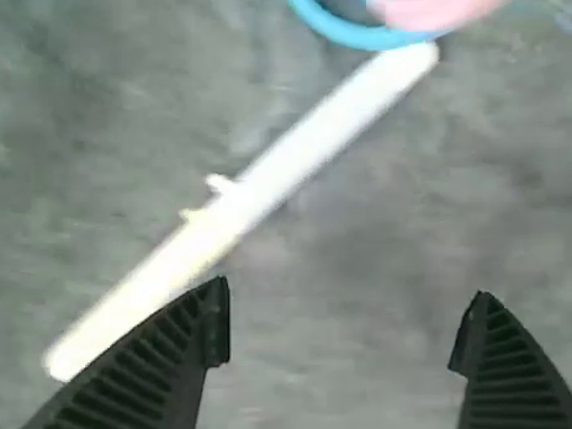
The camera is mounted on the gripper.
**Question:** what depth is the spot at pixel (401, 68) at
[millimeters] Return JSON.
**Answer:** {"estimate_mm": 142}

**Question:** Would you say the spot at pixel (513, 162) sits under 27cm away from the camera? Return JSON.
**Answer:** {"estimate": true}

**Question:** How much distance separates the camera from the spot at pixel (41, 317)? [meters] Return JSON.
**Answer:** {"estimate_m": 0.168}

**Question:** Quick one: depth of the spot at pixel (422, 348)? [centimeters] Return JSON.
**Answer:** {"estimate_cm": 16.6}

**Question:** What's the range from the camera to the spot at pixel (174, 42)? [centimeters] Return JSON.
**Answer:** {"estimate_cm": 15.0}

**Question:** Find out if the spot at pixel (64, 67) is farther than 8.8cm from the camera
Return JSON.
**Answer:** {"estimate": true}

